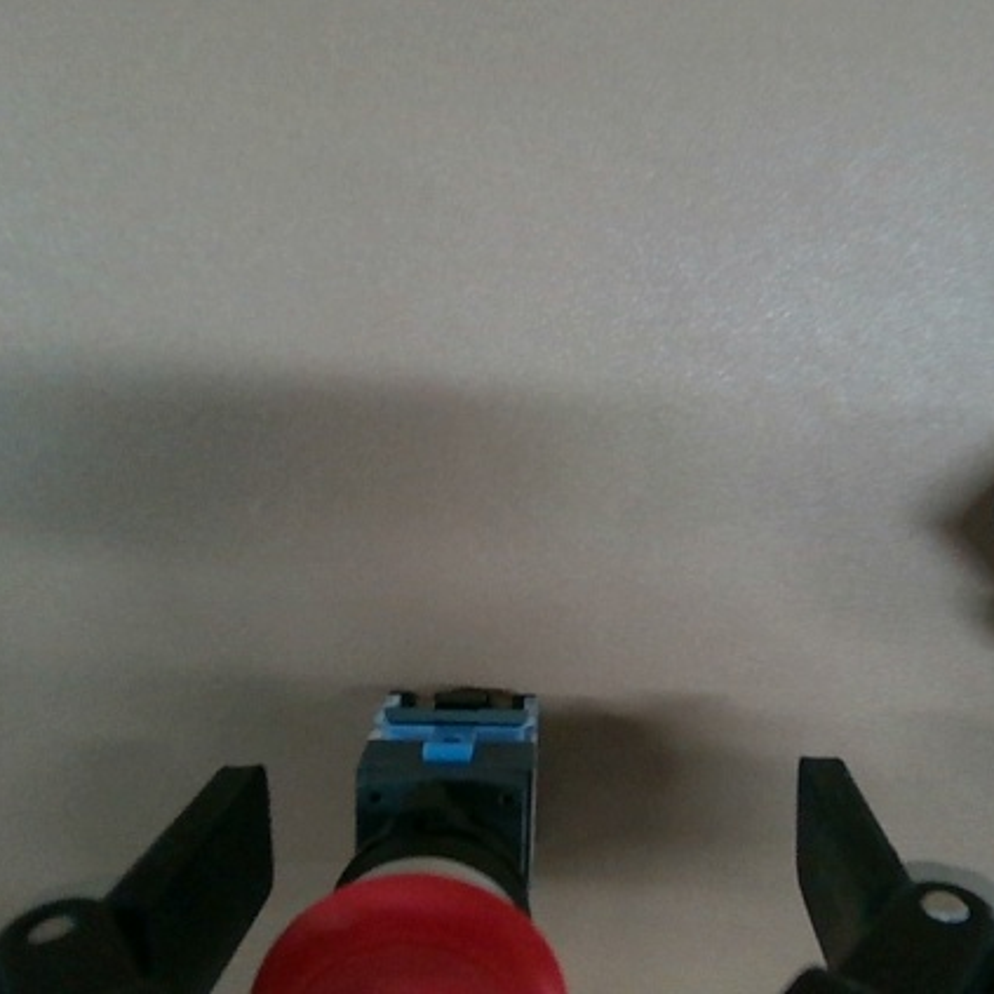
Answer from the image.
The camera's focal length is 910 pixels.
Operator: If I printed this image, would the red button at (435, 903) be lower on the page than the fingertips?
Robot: Yes.
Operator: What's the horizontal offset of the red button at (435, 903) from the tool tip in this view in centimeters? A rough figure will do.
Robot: Centering the tool tip on the red button at (435, 903) calls for a sideways translation of 1 cm to the left.
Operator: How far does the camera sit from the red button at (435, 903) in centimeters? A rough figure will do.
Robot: The red button at (435, 903) has a depth from the camera of 11 cm.
